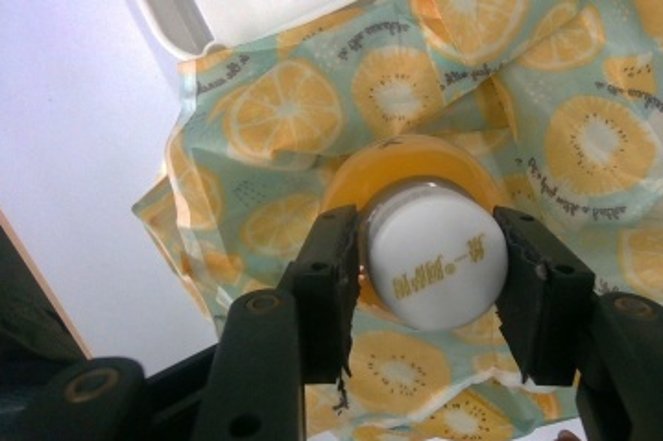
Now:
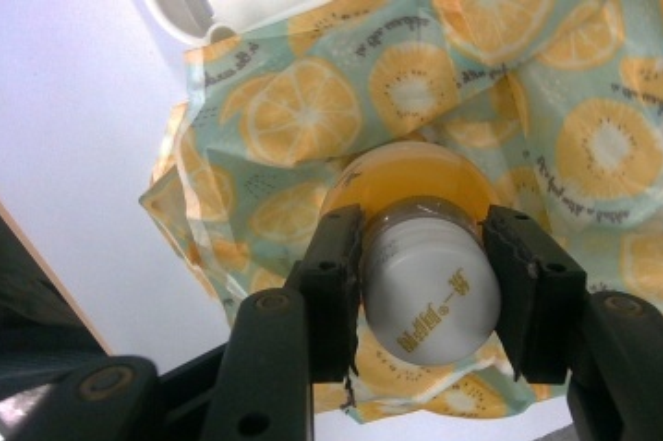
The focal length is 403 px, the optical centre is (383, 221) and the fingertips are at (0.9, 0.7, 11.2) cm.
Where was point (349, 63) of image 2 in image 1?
[332, 65]
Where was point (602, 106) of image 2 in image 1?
[588, 102]
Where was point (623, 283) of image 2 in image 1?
[624, 279]
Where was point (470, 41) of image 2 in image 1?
[450, 43]
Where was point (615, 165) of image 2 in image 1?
[606, 158]
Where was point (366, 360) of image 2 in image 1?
[357, 372]
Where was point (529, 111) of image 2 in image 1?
[516, 114]
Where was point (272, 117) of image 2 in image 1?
[253, 112]
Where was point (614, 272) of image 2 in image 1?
[613, 268]
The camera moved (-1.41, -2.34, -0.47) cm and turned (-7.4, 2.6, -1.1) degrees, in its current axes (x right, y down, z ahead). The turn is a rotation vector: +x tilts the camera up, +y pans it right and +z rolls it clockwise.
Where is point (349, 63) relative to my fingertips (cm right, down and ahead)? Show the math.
In image 1: (332, 65)
Lens distortion: small
Corrected for the turn = (332, 65) rotated by (7.4, -2.6, 1.1) degrees = (313, -1)
Parallax in y = -1 - 63 = -64 px
Pixels from centre = -1 - 221 = -222 px
Depth = (focal length * move down - pixels from centre * move ahead) / parallax = (403 * (-2.34) - (-222) * (-0.47)) / (-64) = (-943.02 - 104.34) / (-64) = -1047.36 / (-64) = 16.4 cm
Right of the camera = (x - centre x) * depth / focal length = (349 - 383) * 16.4 / 403 = -1.4 cm
Down from the camera = (y - centre y) * depth / focal length = (63 - 221) * 16.4 / 403 = -6.4 cm
Offset = (right, down, depth) - fingertips = (-1.4, -6.4, 16.4) - (0.9, 0.7, 11.2) = (-2.3, -7.1, 5.2) cm
Between the fingers? no
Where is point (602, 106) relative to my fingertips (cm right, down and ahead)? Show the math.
In image 1: (588, 102)
Lens distortion: small
Corrected for the turn = (588, 102) rotated by (7.4, -2.6, 1.1) degrees = (577, 50)
Parallax in y = 50 - 106 = -56 px
Pixels from centre = 50 - 221 = -171 px
Depth = (focal length * move down - pixels from centre * move ahead) / parallax = (403 * (-2.34) - (-171) * (-0.47)) / (-56) = (-943.02 - 80.37) / (-56) = -1023.39 / (-56) = 18.3 cm
Right of the camera ~ 10.1 cm
Down from the camera ~ -5.3 cm
Offset = (right, down, depth) - fingertips = (10.1, -5.3, 18.3) - (0.9, 0.7, 11.2) = (9.2, -6.0, 7.1) cm
Between the fingers? no
